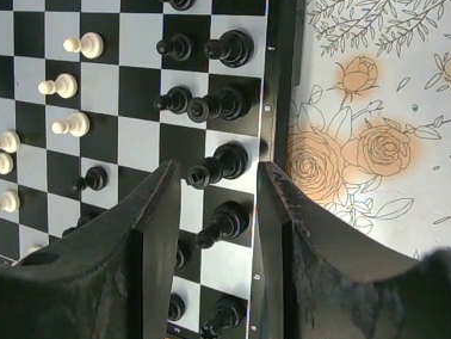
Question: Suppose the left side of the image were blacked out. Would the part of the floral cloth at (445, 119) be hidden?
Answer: No

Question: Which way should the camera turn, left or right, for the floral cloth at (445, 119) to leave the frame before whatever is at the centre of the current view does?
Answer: Left

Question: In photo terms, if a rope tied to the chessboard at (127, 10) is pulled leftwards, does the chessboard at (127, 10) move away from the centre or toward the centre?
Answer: Away from the centre

